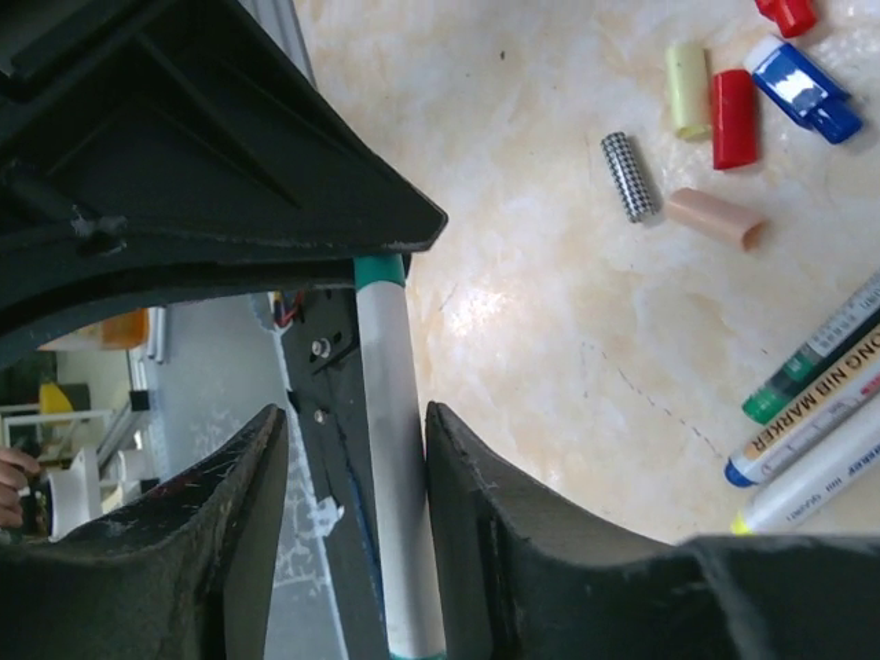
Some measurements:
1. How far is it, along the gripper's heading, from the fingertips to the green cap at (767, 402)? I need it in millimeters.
Approximately 23 millimeters.
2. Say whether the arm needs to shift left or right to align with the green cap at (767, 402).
Right.
